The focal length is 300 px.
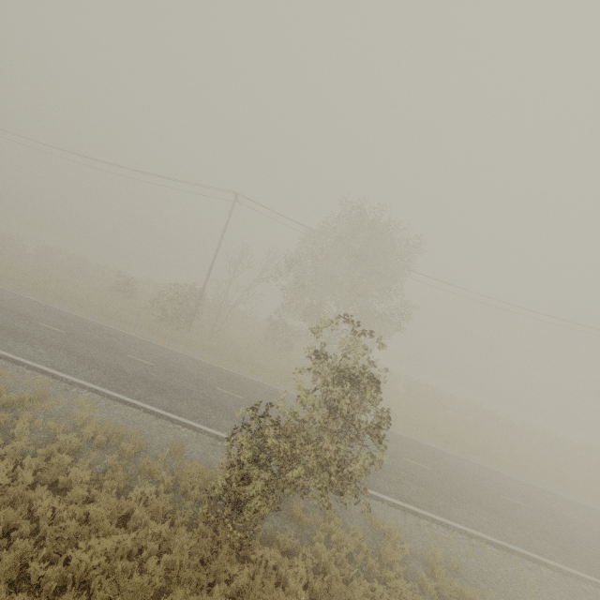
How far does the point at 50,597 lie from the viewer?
5.41 m

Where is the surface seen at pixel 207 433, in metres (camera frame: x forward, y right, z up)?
(11.58, -3.56, -5.16)

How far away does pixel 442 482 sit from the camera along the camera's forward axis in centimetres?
1392

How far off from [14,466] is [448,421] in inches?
1088

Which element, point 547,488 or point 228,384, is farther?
point 547,488

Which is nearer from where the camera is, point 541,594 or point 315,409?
point 315,409

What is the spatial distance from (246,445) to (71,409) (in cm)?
772

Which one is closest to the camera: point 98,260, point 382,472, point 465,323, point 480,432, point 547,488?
point 382,472

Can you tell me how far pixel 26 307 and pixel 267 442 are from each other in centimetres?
1861

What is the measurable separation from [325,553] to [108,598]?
16.4 feet

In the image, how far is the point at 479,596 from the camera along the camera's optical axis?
8.55 meters

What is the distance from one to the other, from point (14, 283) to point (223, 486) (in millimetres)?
24589

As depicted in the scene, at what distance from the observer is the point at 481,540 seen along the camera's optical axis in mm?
10992

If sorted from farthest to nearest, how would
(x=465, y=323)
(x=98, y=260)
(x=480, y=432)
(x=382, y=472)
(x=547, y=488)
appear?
(x=465, y=323), (x=98, y=260), (x=480, y=432), (x=547, y=488), (x=382, y=472)

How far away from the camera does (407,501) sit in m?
11.6

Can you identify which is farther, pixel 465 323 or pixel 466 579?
pixel 465 323

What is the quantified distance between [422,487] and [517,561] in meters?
3.54

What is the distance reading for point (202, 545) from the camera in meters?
7.10

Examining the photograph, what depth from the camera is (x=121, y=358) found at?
14961 millimetres

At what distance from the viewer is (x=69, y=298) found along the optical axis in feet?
74.1

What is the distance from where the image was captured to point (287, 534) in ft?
25.6

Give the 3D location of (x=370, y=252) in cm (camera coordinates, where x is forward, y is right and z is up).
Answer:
(2123, 501, 335)

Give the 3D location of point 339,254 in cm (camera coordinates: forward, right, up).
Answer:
(2188, 291, 332)
